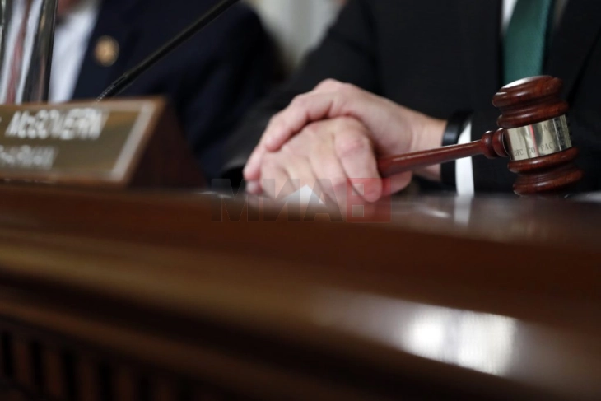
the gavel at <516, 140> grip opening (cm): 8.6
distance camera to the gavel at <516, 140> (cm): 66.5
